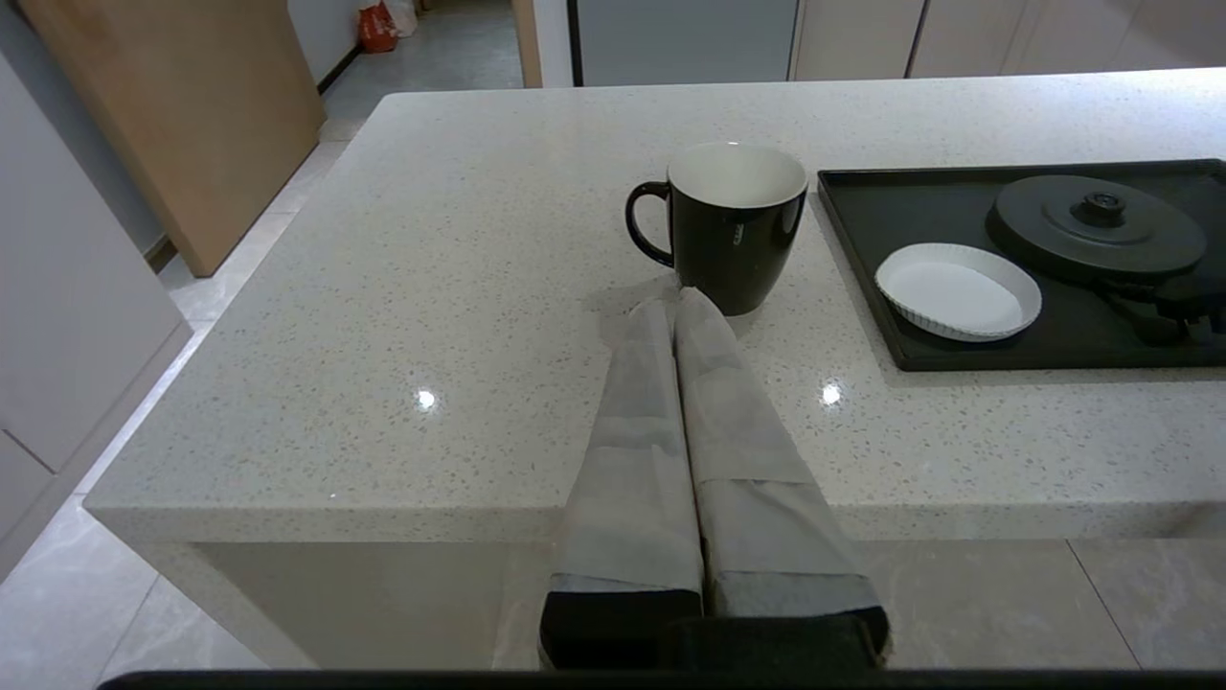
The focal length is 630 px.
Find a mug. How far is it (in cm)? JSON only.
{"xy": [732, 225], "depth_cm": 38.7}
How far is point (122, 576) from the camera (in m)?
1.31
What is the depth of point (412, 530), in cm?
35.6
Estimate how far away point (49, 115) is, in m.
1.60
